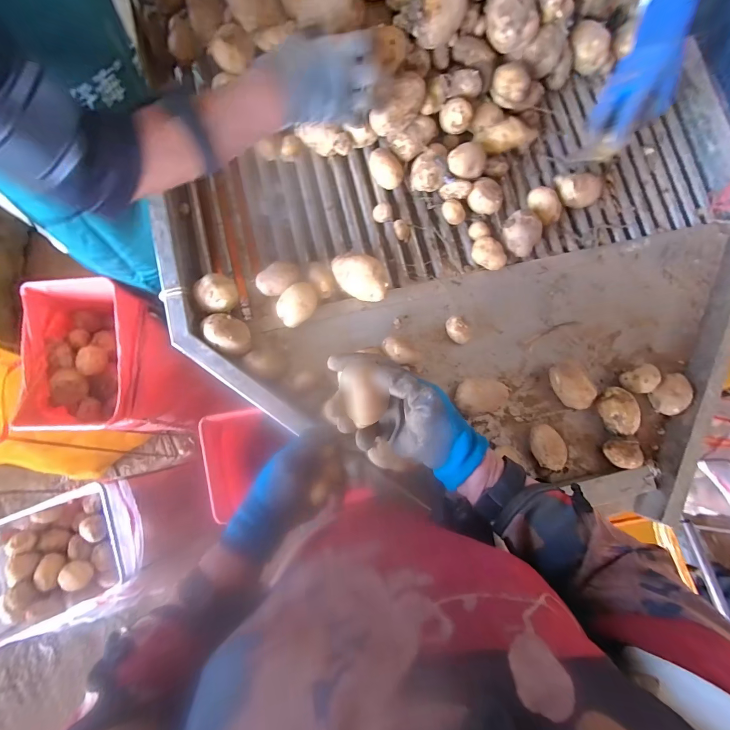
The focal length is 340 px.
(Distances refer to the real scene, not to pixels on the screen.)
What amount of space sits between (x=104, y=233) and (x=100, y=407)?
390 mm

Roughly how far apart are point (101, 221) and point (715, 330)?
0.967 meters

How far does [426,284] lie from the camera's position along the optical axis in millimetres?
559

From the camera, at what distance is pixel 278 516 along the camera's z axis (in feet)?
1.131

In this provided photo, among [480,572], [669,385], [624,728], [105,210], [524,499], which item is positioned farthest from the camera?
[669,385]

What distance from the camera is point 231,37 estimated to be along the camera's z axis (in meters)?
0.494

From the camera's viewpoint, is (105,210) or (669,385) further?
(669,385)

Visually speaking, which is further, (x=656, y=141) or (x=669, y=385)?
(x=656, y=141)

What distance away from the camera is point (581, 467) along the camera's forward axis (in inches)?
20.85

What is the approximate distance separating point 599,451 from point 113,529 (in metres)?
0.815

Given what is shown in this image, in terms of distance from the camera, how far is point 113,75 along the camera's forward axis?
0.409m

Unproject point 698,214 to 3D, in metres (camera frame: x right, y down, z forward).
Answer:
(0.609, -0.276, 0.616)

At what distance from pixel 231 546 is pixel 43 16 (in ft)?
1.855

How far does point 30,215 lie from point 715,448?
1.263 m

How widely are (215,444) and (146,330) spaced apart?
0.277 meters

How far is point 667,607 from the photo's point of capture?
0.235 meters

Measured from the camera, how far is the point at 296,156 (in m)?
0.575

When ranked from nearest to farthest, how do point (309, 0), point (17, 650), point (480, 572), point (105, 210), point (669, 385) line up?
point (480, 572) < point (105, 210) < point (309, 0) < point (669, 385) < point (17, 650)

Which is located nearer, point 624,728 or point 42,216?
point 624,728

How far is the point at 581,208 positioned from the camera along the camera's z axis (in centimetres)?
58.6

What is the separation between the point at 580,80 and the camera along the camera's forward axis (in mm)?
670

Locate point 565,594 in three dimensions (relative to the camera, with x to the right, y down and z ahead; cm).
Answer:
(17.9, 20.4, 30.0)

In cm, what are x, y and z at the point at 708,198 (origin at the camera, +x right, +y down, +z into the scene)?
(63.4, -30.7, 62.2)
